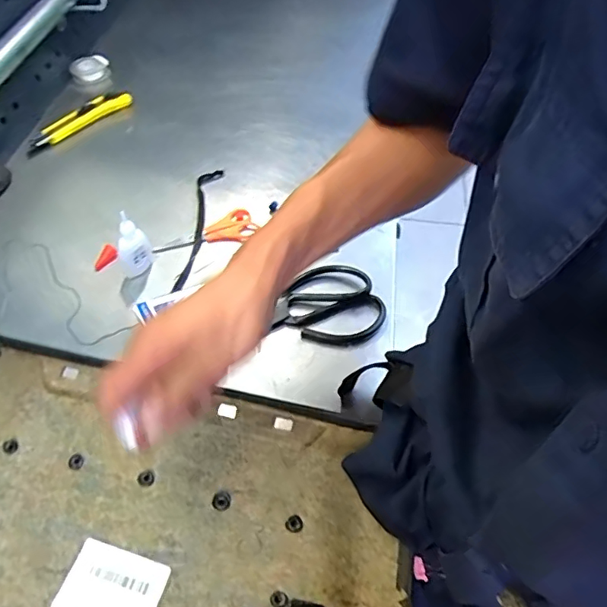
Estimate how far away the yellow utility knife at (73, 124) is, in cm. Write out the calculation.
Opposite edges: (27, 152), (132, 96)
Actual size across the line of sight ≈ 18.1 cm
Size in the image = √((132 − 27)² + (152 − 96)²) = 119 px
Focal length ≈ 520 px
Depth = focal length × actual size ÷ size in the image = 520 × 18.1 ÷ 119 = 79.1 cm
